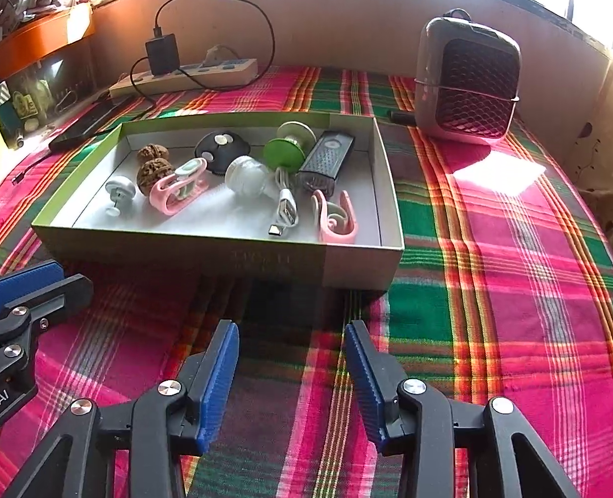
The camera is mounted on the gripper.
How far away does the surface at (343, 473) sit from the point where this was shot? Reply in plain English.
The surface at (343, 473) sits about 0.103 meters away.

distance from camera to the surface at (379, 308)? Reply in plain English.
0.158 meters from the camera.

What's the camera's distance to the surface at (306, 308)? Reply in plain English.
The depth is 0.158 meters.

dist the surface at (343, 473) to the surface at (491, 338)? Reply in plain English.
That's roughly 0.106 meters.

